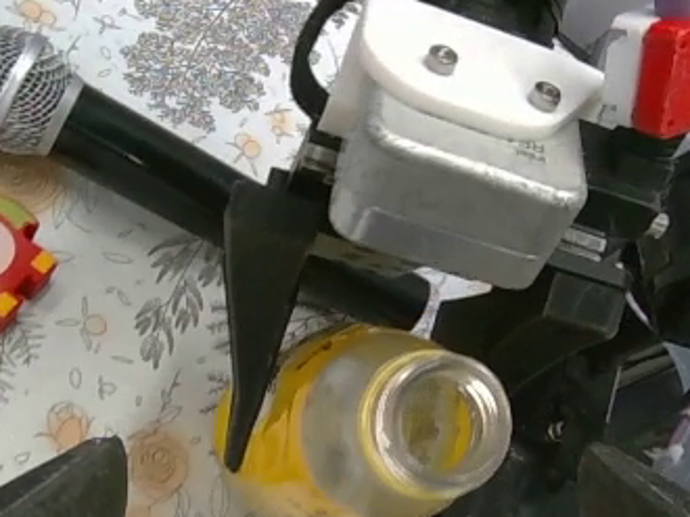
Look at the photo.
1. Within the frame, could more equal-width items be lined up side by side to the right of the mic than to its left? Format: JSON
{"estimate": "yes"}
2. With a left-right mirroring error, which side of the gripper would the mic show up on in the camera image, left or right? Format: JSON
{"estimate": "right"}
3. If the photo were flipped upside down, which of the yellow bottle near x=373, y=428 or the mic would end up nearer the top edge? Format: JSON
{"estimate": "the yellow bottle"}
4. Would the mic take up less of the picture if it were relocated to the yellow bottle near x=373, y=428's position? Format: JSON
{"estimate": "no"}
